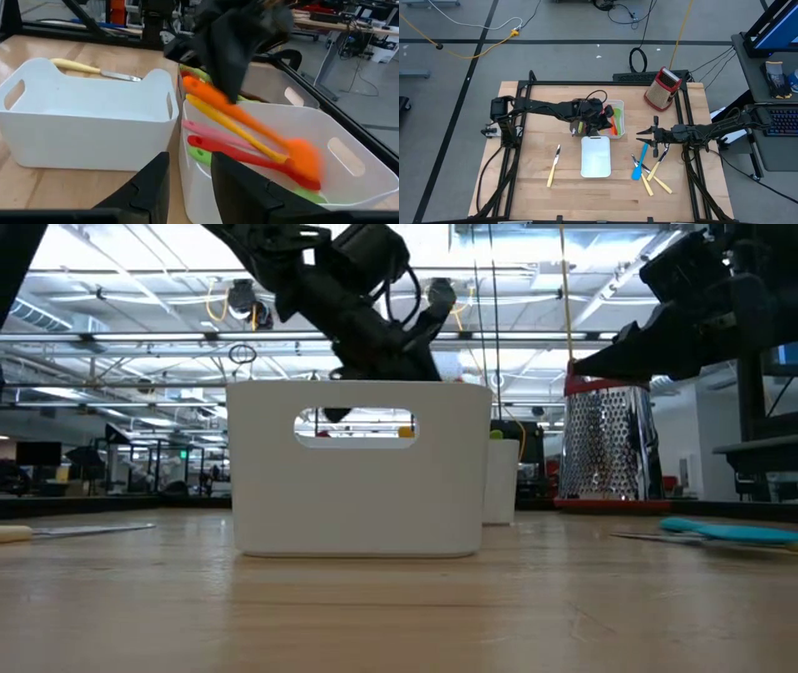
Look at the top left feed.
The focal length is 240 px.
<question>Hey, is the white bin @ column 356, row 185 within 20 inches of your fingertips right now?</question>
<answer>yes</answer>
